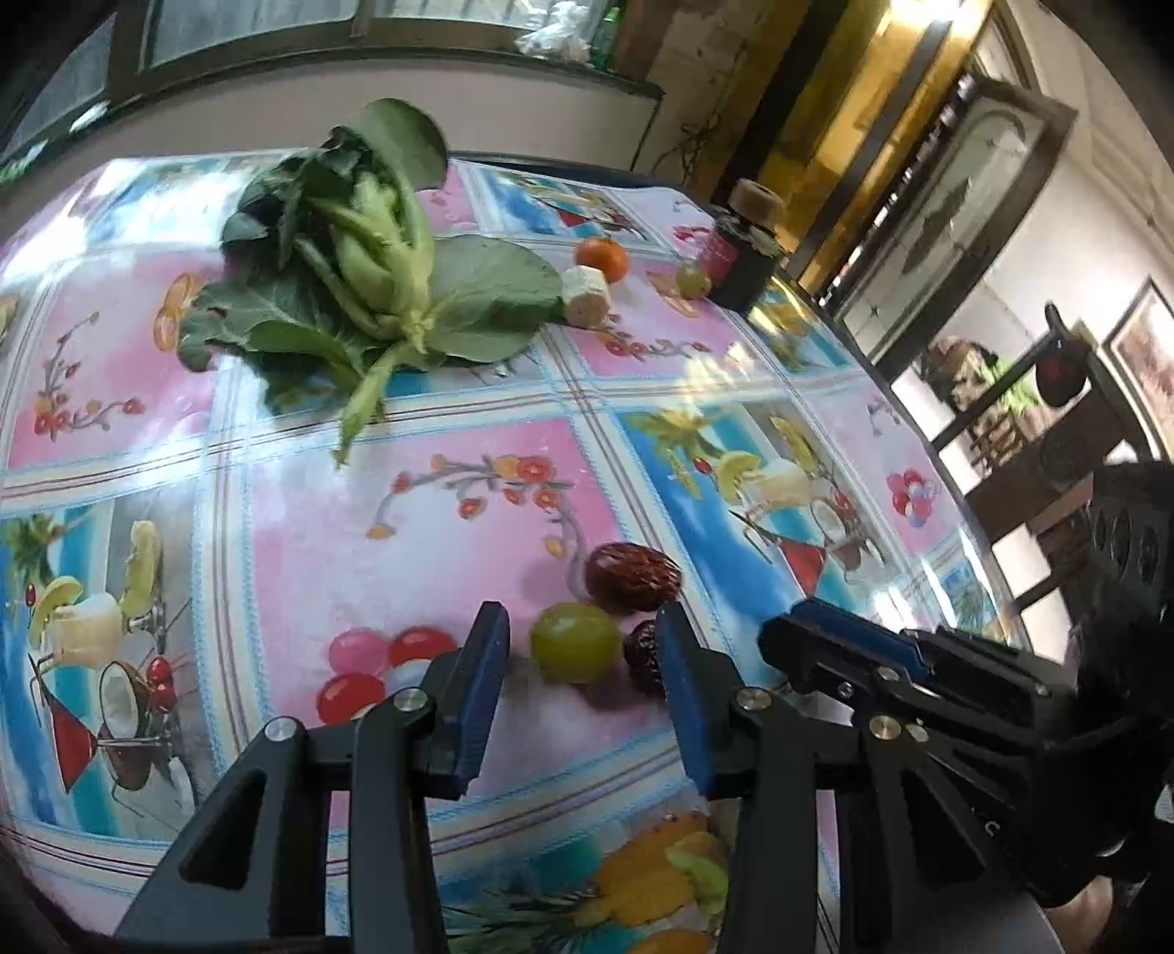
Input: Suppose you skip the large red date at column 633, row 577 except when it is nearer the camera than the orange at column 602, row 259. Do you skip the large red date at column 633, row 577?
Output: no
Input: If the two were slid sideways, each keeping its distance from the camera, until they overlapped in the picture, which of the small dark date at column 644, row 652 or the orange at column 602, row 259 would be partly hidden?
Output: the orange
